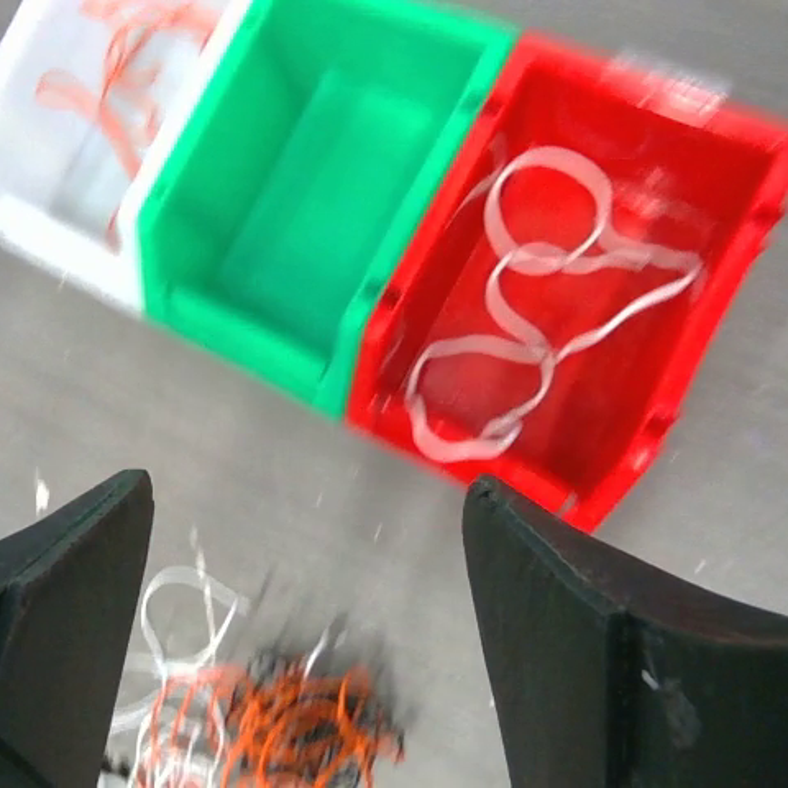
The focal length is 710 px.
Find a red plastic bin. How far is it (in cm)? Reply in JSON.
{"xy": [700, 168], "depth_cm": 29.7}
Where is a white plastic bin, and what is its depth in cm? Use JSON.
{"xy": [56, 192], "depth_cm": 43.3}
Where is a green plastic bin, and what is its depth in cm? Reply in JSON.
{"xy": [347, 91], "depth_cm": 39.1}
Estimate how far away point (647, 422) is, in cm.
26.3
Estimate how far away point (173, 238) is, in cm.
34.4
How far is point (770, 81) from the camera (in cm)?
33.9
